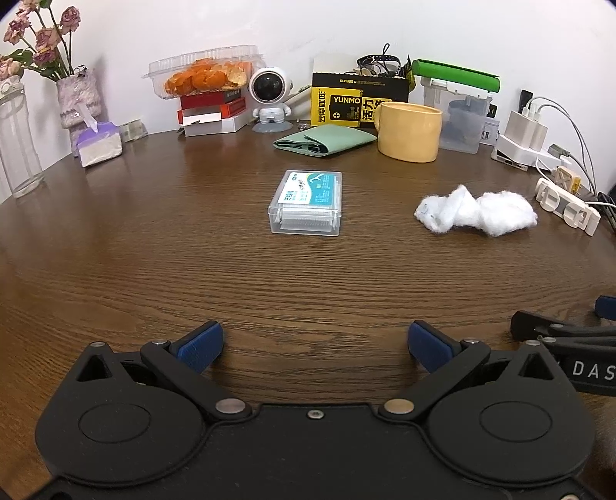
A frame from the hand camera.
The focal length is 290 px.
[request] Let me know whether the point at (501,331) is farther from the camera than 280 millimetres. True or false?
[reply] False.
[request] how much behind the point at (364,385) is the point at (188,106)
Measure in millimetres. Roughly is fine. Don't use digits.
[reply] Three hundred fifty-seven millimetres.
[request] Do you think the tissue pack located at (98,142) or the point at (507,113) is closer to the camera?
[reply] The tissue pack located at (98,142).
